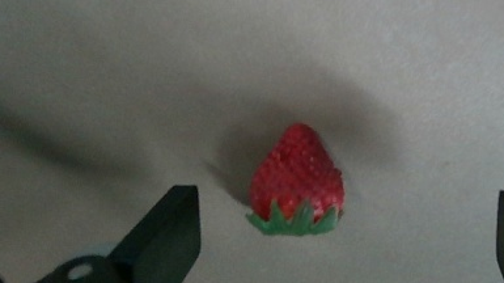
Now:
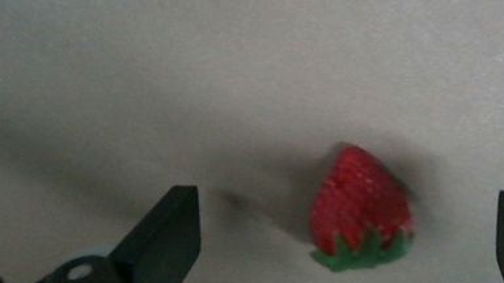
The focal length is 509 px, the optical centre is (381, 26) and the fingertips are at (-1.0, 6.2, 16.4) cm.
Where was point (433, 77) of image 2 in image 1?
[387, 73]
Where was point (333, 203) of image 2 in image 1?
[275, 174]
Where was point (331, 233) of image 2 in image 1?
[270, 201]
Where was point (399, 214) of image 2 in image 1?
[335, 193]
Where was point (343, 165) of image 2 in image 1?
[290, 140]
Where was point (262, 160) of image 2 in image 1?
[216, 123]
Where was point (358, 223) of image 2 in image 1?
[296, 195]
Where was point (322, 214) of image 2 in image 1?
[264, 182]
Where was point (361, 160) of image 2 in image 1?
[308, 138]
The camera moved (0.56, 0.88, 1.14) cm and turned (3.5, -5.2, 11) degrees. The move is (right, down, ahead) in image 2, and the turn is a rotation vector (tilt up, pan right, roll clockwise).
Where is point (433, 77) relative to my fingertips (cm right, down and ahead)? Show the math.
Match in image 1: (387, 73)
Lens distortion: small
With the camera's turn undone = (387, 73) rotated by (-3.5, 5.2, -11) degrees = (445, 98)
Shift in y = 98 - 77 = 21 px
Pixels from centre = 98 - 26 = 72 px
Depth = (focal length · move down - pixels from centre · move ahead) / shift = (509 · 0.88 - 72 · 1.14) / 21 = (447.92 - 82.08) / 21 = 365.84 / 21 = 17.4 cm
Right of the camera = (x - centre x) · depth / focal length = (433 - 381) · 17.4 / 509 = 1.8 cm
Down from the camera = (y - centre y) · depth / focal length = (77 - 26) · 17.4 / 509 = 1.7 cm
From the fingertips = (right, down, depth) - fingertips = (1.8, 1.7, 17.4) - (-1.0, 6.2, 16.4) = (2.8, -4.5, 1.0) cm
Would the fingertips close on that exact spot? no
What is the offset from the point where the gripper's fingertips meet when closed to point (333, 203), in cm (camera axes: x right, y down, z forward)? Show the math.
Match in image 1: (275, 174)
Lens distortion: small
With the camera's turn undone = (275, 174) rotated by (-3.5, 5.2, -11) degrees = (354, 220)
Shift in x = 354 - 333 = 21 px
Pixels from centre = 354 - 381 = -27 px
Depth = (focal length · move right - pixels from centre · move ahead) / shift = (509 · 0.56 - (-27) · 1.14) / 21 = (285.04 - (-30.78)) / 21 = 315.82 / 21 = 15.0 cm
Right of the camera = (x - centre x) · depth / focal length = (333 - 381) · 15.0 / 509 = -1.4 cm
Down from the camera = (y - centre y) · depth / focal length = (203 - 26) · 15.0 / 509 = 5.2 cm
From the fingertips = (right, down, depth) - fingertips = (-1.4, 5.2, 15.0) - (-1.0, 6.2, 16.4) = (-0.4, -1.0, -1.4) cm
Would the fingertips close on that exact spot? maybe
